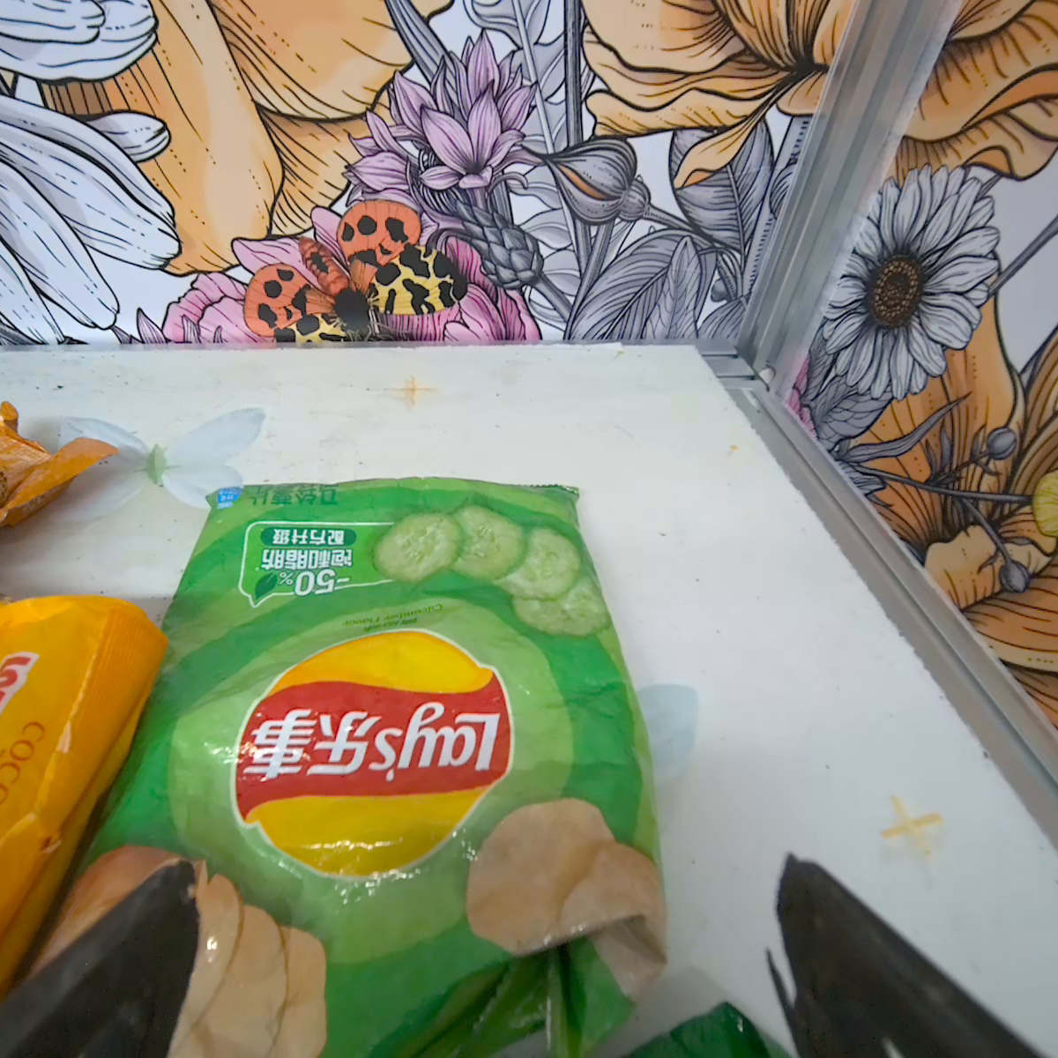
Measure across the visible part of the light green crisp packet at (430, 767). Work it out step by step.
Actual span ≈ 14.9 cm
Edges: (123, 773), (650, 764)
Apparent span = √((650 − 123)² + (773 − 764)²) = 527 px
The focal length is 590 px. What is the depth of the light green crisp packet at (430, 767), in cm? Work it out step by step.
Distance = focal length × actual span ÷ apparent span = 590 × 14.9 ÷ 527 = 16.7 cm
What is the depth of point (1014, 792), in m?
0.21
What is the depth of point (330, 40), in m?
0.32
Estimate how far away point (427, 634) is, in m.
0.20
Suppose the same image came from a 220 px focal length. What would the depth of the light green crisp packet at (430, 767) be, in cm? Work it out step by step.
Distance = focal length × actual span ÷ apparent span = 220 × 14.9 ÷ 527 = 6.2 cm
